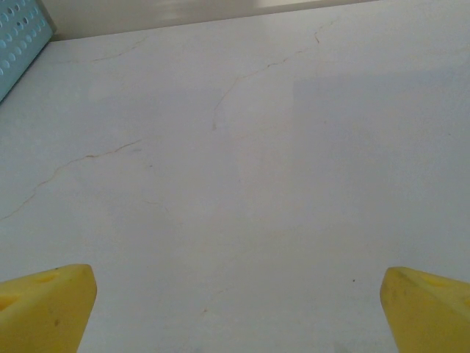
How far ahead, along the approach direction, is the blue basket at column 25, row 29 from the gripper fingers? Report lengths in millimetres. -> About 320 millimetres
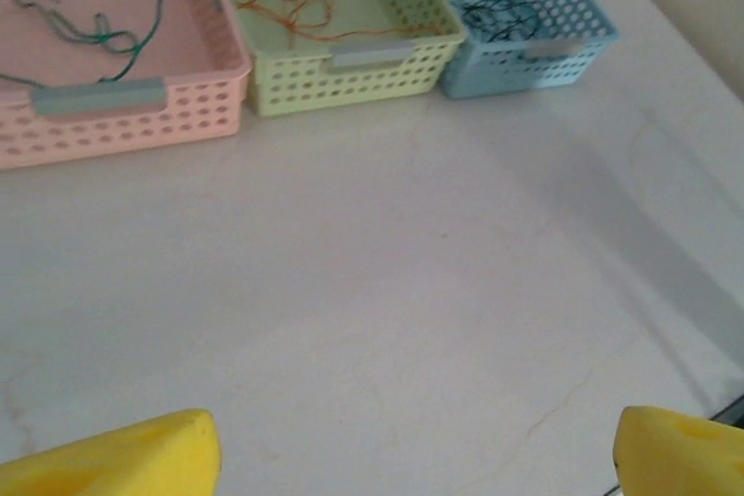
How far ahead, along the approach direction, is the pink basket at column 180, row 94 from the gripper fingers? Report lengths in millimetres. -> About 312 millimetres
